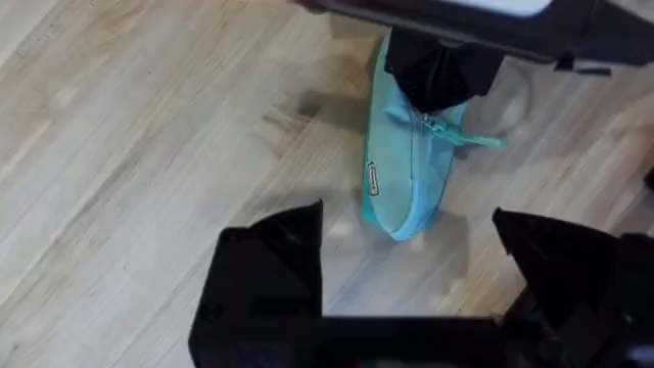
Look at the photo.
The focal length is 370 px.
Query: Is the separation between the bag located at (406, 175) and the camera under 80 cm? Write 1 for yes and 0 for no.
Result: 1
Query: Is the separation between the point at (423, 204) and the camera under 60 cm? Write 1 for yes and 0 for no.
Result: 1
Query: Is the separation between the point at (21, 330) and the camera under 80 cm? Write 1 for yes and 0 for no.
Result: 1
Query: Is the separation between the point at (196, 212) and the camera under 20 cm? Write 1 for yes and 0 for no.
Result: 0
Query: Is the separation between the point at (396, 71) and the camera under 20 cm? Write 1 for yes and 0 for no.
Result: 0
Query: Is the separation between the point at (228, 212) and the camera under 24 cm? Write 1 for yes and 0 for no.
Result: 0
